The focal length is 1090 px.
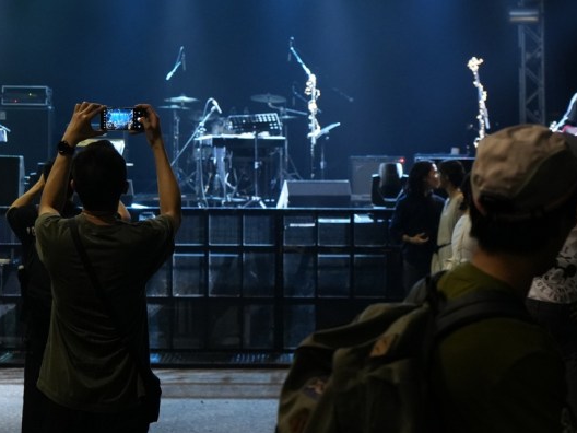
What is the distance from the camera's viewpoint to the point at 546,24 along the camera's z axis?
1700cm

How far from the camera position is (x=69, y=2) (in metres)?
18.4

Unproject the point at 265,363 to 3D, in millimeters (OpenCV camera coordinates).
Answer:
(-187, 1165, 8693)

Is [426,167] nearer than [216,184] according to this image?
Yes

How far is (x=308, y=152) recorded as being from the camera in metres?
18.6

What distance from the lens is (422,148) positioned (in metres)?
18.7

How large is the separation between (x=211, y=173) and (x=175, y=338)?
22.1 ft

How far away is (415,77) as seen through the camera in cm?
1853

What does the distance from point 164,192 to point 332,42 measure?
1520 cm

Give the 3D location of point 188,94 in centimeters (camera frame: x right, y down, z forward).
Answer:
(-171, -209, 1854)

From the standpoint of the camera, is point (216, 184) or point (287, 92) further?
point (287, 92)

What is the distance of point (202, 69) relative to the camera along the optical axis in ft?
61.0

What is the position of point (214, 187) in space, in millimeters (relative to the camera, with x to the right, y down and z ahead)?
(-1069, -421, 15750)

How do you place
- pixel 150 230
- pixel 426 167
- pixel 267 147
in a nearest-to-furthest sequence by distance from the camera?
pixel 150 230 < pixel 426 167 < pixel 267 147

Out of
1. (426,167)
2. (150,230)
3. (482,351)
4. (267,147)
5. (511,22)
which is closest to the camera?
(482,351)

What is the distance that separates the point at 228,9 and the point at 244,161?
4.07 metres

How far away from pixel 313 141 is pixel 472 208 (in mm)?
14199

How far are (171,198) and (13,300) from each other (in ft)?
18.5

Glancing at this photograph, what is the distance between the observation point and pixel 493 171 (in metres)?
1.75

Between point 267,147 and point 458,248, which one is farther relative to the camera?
point 267,147

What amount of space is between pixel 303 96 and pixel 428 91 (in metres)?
2.28

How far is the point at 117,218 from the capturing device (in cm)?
357

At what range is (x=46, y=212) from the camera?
3.51 meters
